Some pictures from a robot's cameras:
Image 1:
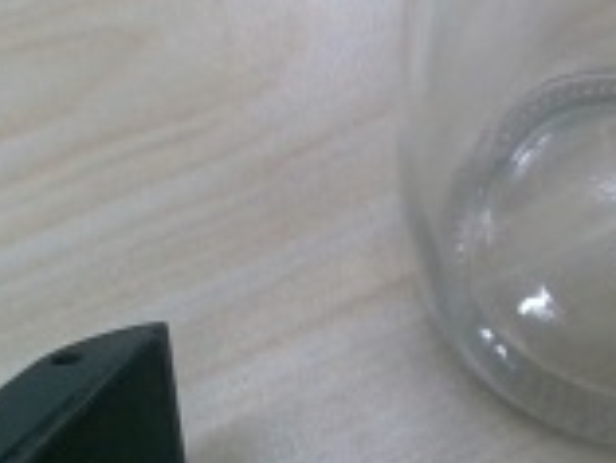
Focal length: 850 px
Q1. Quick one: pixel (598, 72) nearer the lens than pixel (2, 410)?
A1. no

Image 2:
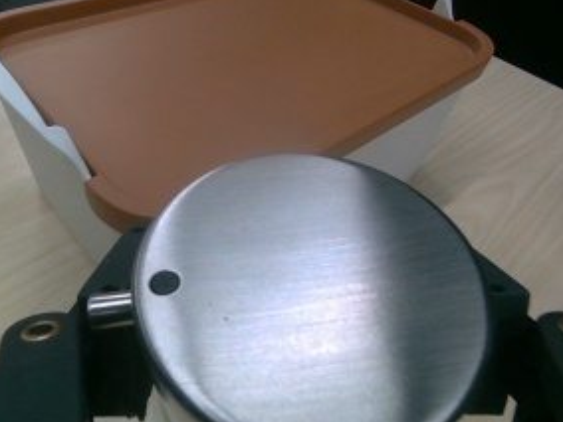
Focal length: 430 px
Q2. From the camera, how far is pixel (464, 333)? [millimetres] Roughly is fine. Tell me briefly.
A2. Approximately 66 mm.

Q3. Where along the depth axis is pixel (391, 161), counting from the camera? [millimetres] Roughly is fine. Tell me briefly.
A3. Somewhere near 269 mm.

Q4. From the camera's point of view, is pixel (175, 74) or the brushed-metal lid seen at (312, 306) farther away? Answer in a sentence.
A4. Pixel (175, 74) is deeper.

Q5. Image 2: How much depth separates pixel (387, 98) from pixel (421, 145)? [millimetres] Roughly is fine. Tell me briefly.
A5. About 70 mm further away.

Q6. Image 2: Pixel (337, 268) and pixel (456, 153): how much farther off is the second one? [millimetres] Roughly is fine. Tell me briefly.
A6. Something like 286 mm.

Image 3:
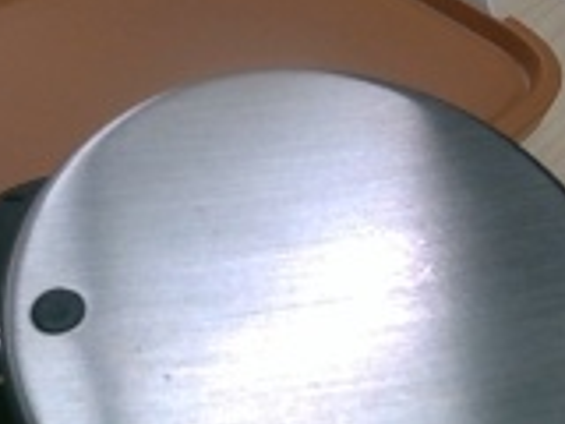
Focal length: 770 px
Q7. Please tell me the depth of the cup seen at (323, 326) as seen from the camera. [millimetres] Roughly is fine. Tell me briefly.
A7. Depth: 72 mm.

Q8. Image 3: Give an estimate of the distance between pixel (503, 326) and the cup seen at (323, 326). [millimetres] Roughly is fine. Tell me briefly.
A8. 17 mm or so.

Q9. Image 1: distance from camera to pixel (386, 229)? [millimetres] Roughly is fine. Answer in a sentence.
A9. It's roughly 122 mm from the lens.

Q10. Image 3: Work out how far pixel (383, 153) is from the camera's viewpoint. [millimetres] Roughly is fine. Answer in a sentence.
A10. The depth is 87 mm.

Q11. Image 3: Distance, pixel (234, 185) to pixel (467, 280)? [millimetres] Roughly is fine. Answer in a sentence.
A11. That's roughly 25 mm.

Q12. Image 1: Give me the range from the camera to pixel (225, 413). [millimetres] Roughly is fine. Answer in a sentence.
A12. The camera is 110 mm from pixel (225, 413).

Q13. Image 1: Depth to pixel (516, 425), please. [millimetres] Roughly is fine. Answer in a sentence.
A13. That's 103 mm.

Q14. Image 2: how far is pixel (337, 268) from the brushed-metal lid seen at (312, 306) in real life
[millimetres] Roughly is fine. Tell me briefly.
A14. About 9 mm, straight-line.

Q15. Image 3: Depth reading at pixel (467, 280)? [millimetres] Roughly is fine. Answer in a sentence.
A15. I'd say 77 mm.

